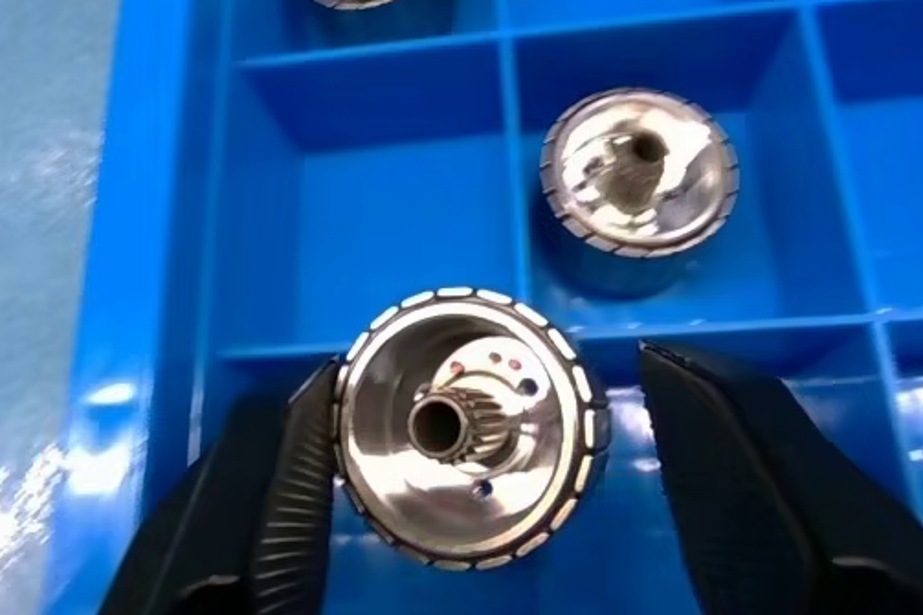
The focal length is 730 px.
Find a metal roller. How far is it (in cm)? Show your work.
Location: (468, 412)
Endpoints: (367, 330), (560, 524)
Size in pixels = √((560 - 367)² + (524 - 330)²) = 274 px
True size ≈ 3.8 cm
Depth = focal length · true size / size in pixels = 730 · 3.8 / 274 = 10.1 cm
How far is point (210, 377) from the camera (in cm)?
11.8
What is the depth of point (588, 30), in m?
0.14
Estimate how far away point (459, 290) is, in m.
0.11
